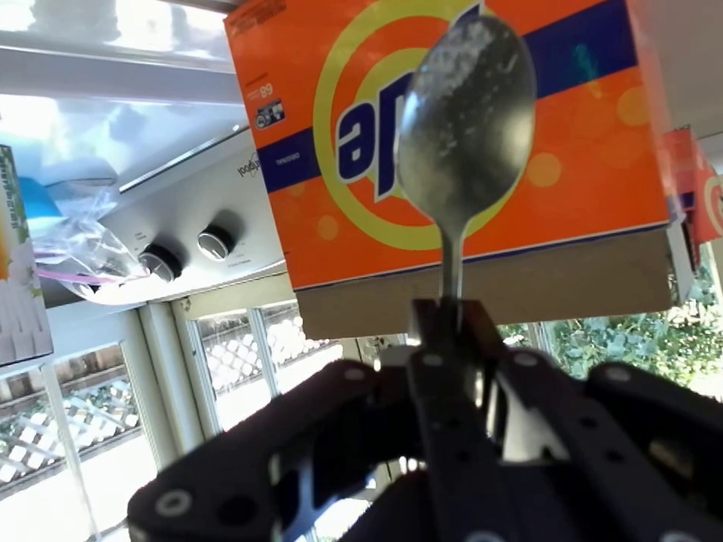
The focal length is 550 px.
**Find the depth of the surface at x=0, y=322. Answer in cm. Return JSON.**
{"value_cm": 42.8}

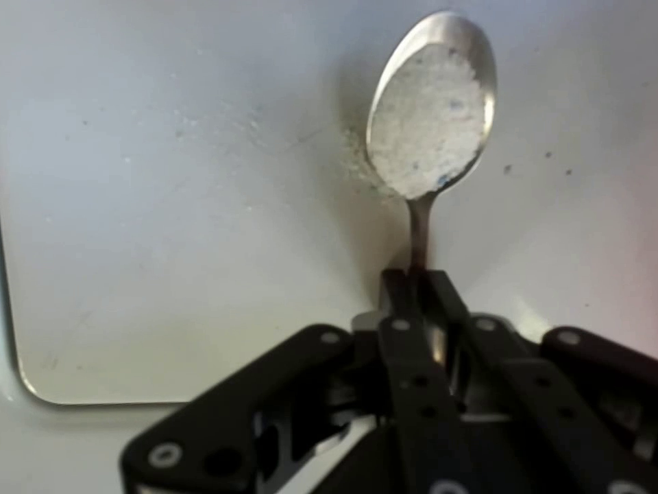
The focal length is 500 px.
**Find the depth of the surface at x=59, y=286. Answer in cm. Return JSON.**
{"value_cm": 15.8}

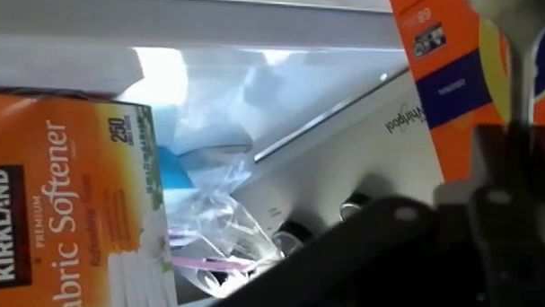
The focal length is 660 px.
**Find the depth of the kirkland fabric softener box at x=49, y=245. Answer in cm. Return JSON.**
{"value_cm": 46.9}

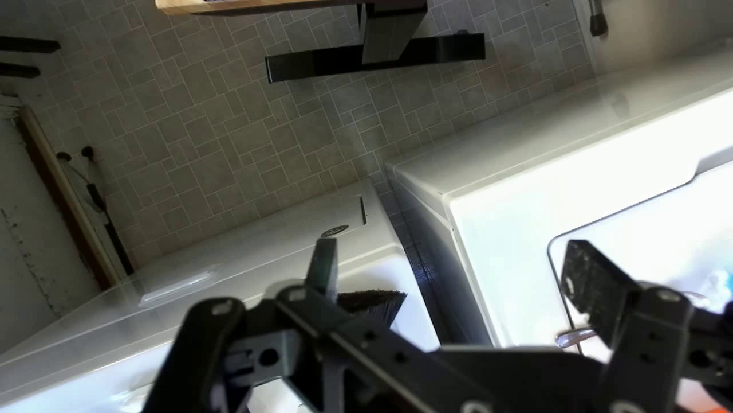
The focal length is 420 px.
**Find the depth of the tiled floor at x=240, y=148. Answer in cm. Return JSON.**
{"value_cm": 134.5}

